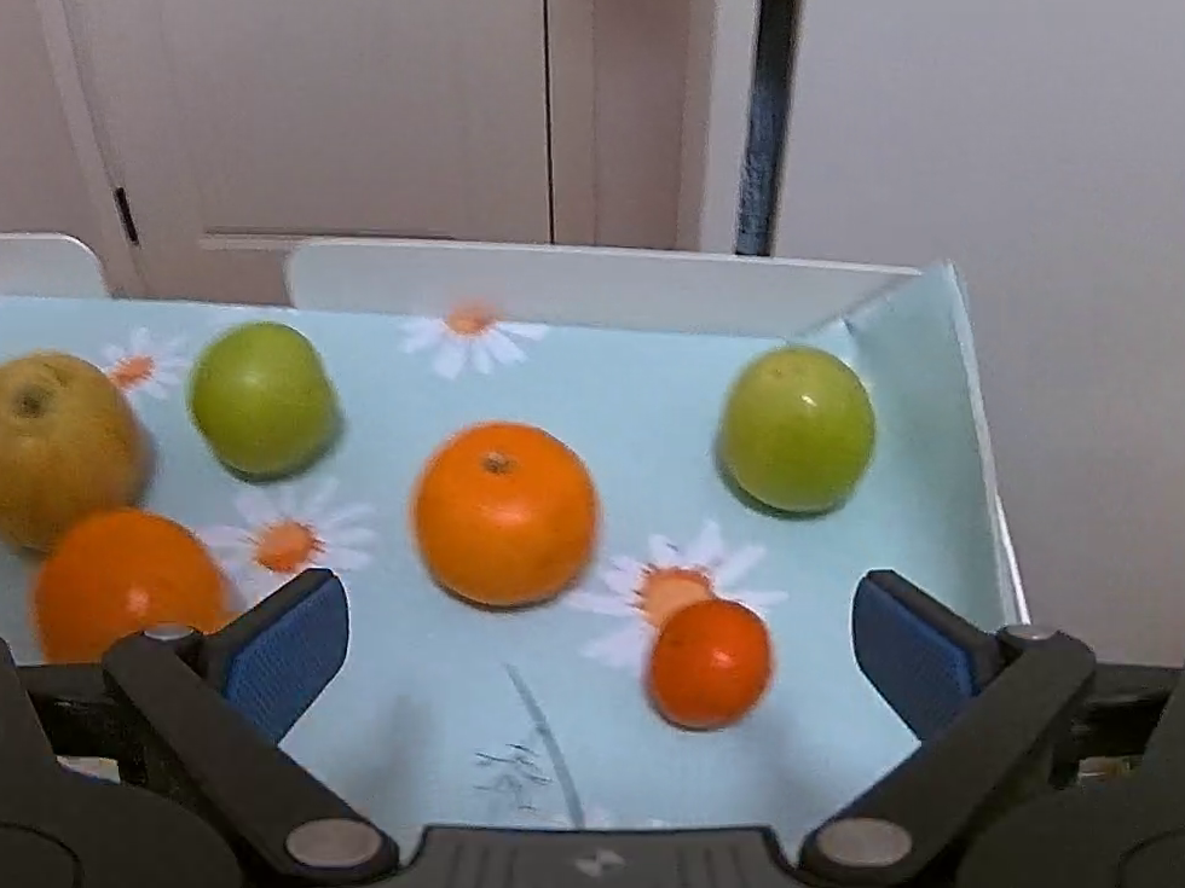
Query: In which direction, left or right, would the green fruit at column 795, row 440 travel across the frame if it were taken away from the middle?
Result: right
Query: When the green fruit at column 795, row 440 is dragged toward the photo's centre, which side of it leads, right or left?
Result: left
